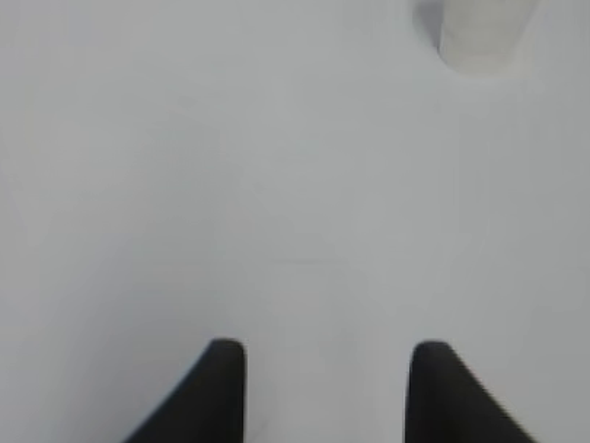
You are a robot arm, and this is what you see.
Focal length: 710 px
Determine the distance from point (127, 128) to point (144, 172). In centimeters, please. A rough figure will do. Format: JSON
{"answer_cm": 4}
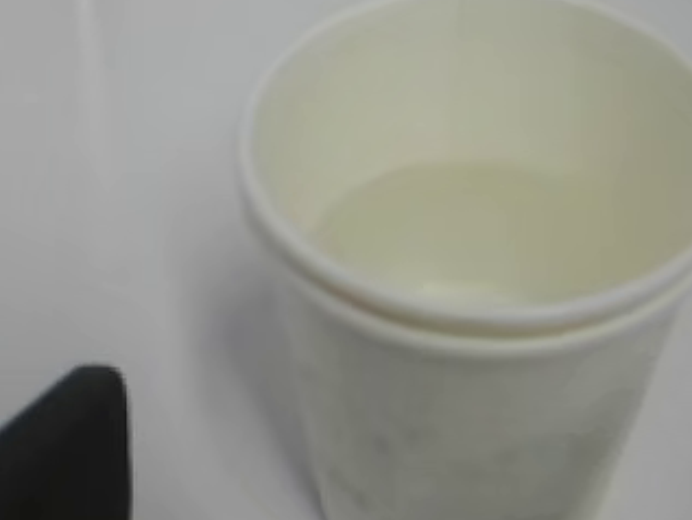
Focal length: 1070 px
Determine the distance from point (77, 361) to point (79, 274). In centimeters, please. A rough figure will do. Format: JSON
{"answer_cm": 3}
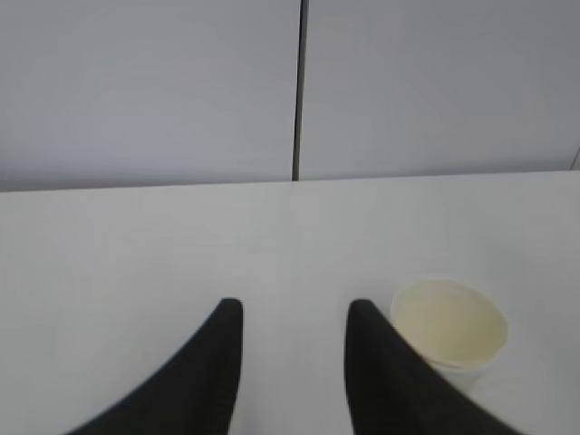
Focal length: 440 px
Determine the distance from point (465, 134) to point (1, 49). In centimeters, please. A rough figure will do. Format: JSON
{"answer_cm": 54}
